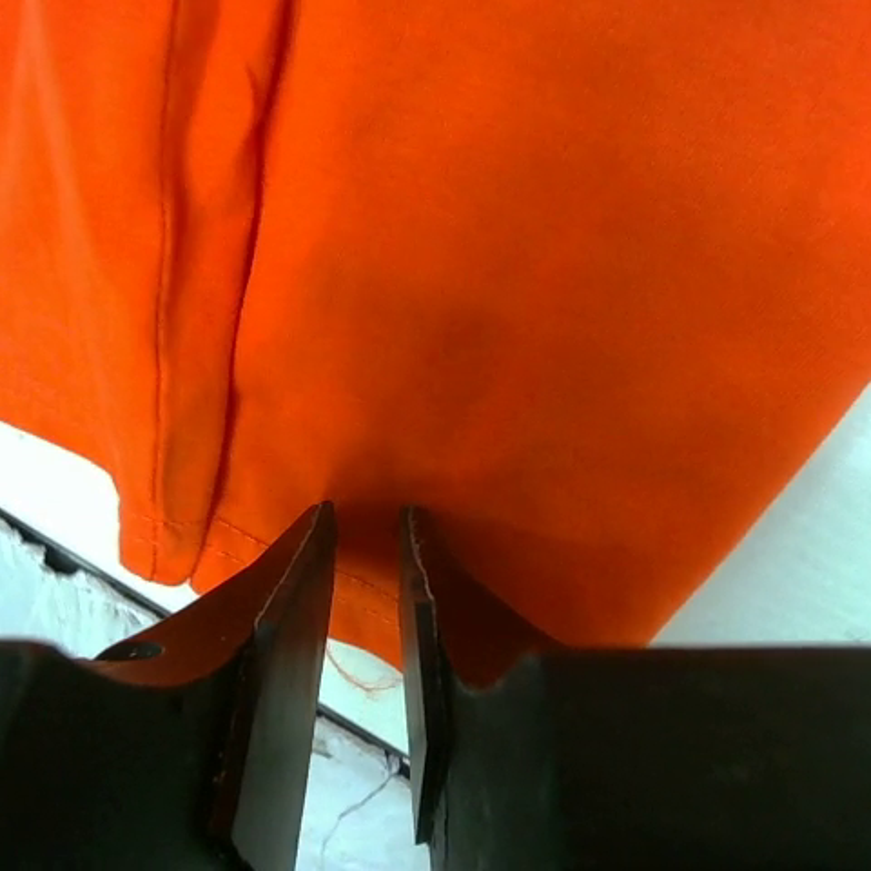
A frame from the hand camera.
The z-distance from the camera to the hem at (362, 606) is 16.5 centimeters.
